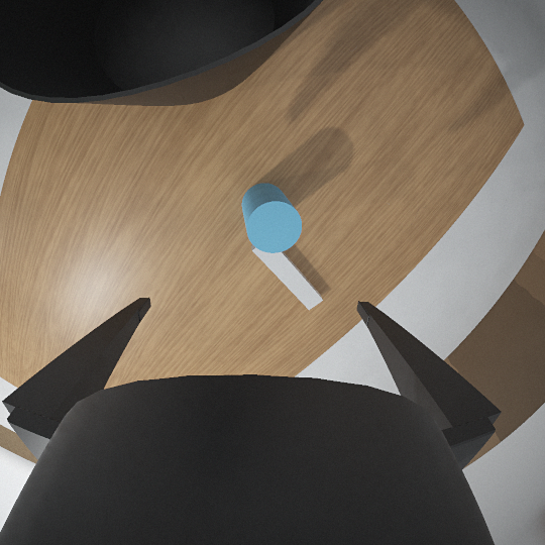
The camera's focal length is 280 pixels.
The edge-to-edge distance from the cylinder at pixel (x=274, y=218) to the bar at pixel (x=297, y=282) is 0.7 cm.
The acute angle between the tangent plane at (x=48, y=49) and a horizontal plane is 88°.
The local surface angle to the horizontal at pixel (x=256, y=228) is 0°.
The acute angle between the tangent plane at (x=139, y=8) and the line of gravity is 90°.
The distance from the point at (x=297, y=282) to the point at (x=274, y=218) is 8.5 cm.
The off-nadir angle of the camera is 32°.
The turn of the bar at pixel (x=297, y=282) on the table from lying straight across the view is 52°.
